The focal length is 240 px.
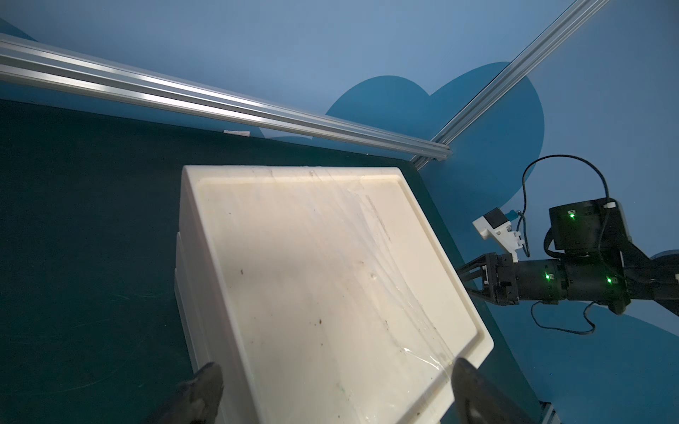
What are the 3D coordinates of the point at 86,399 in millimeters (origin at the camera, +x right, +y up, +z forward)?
(-229, -145, 217)

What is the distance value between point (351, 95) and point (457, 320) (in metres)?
0.44

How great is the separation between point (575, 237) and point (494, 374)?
373 mm

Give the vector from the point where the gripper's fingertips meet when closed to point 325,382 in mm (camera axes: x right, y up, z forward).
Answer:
(-5, -20, 22)

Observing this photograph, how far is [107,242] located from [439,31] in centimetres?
59.8

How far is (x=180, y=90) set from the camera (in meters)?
0.32

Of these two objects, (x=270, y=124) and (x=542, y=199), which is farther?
(x=542, y=199)

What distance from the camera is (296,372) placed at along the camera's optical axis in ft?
0.37

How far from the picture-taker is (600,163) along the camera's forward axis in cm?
48.3

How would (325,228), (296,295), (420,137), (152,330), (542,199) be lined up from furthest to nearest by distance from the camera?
(420,137), (542,199), (152,330), (325,228), (296,295)

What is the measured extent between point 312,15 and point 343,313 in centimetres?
39.3

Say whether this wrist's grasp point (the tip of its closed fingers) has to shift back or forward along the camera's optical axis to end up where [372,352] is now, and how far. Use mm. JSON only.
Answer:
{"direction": "forward", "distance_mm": 45}

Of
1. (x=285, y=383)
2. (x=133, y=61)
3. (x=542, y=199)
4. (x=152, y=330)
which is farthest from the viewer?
(x=542, y=199)

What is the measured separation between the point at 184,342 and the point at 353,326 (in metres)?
0.23

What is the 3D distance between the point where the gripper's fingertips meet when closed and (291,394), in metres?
0.03

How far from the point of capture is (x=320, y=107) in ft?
1.59

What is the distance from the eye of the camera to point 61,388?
0.21 meters

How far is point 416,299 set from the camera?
0.18 metres

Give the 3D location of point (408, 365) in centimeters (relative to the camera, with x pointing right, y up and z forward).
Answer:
(4.7, -8.0, 15.0)

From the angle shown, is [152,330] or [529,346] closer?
[152,330]

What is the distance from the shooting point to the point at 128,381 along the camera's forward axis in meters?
0.24

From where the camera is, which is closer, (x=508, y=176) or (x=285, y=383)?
(x=285, y=383)

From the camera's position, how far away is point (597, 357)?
0.51m

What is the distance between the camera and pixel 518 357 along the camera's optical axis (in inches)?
24.16

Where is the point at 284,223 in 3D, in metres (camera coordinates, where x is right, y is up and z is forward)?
(-0.031, 0.003, 0.147)

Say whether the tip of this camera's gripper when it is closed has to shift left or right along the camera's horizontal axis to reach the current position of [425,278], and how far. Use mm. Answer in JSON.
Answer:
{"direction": "right", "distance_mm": 75}

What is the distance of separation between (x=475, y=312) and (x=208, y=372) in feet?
0.68
